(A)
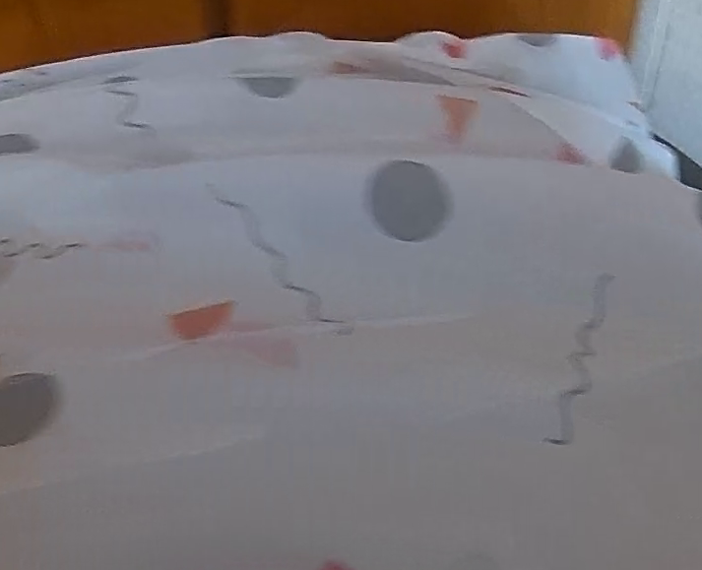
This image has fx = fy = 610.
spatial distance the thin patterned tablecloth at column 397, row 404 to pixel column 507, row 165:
4.1in
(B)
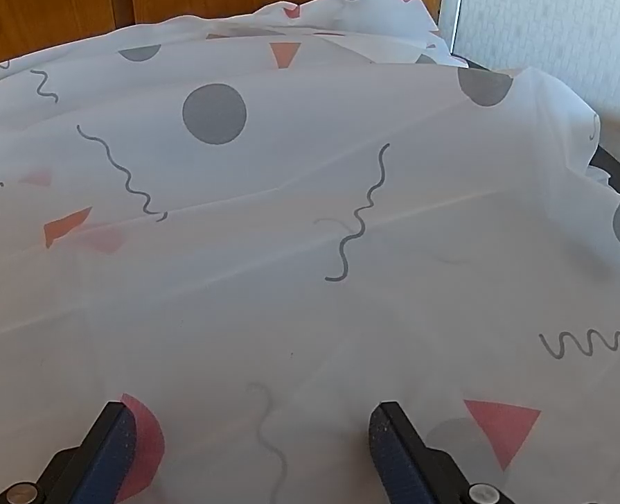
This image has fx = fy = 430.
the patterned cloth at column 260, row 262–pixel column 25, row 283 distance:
3.8in
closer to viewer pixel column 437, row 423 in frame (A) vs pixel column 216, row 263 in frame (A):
pixel column 437, row 423 in frame (A)
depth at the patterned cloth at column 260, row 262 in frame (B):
6.3in
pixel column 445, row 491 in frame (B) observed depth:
2.9in
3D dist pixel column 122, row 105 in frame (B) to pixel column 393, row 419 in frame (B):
7.5in
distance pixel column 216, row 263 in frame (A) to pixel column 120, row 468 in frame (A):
3.9in
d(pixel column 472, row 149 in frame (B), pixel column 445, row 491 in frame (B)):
6.6in
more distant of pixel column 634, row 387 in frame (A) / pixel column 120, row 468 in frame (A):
pixel column 634, row 387 in frame (A)
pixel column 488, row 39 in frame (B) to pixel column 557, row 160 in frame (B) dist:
13.7in
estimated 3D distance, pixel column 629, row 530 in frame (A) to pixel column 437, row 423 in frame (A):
2.7in
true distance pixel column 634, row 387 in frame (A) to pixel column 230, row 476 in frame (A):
5.7in
